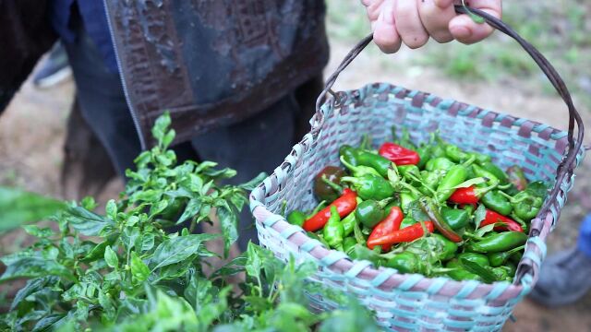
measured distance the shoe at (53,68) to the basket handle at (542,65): 160.6 centimetres
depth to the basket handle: 85.0 centimetres
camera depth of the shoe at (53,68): 220.3 centimetres
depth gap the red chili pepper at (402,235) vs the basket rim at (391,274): 13.0 centimetres
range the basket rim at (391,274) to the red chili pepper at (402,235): 13.4 centimetres
